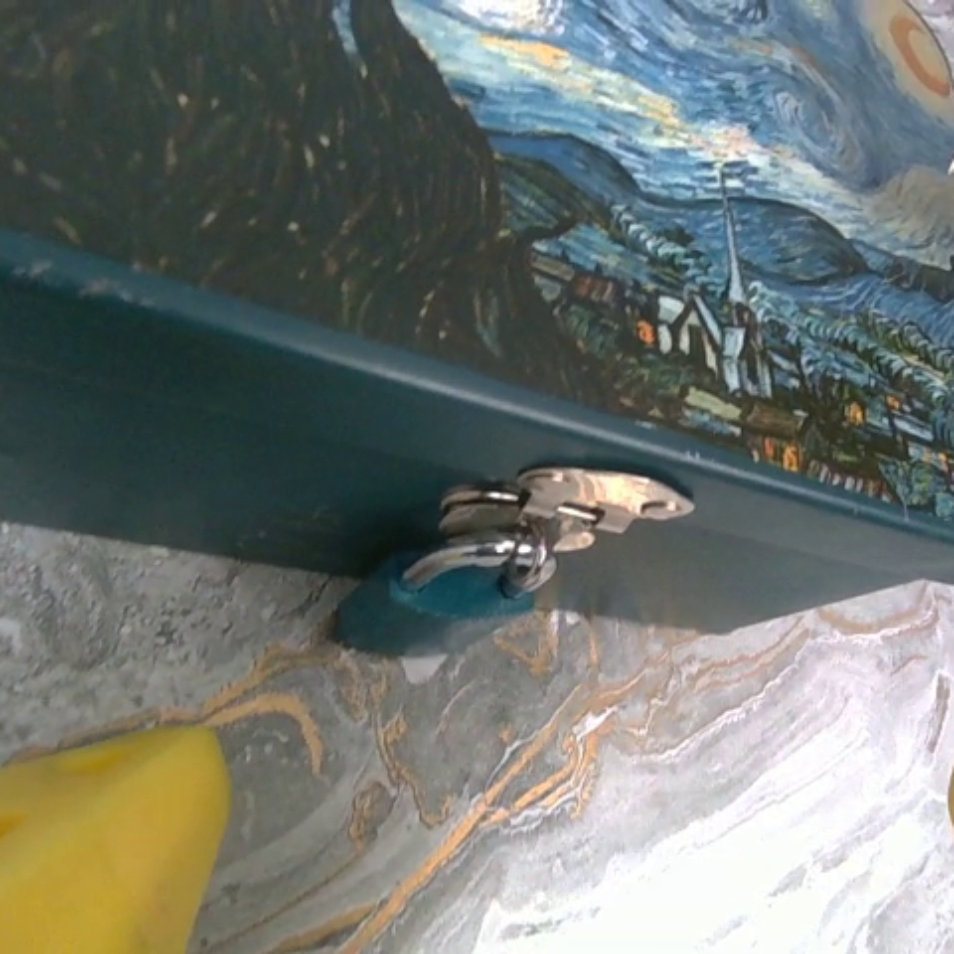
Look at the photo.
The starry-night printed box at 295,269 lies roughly 6.4 cm from the fingertips.
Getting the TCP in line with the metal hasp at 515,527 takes 0.9 cm left and 2.2 cm up.
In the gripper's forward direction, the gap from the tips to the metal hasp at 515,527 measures 2.1 cm.
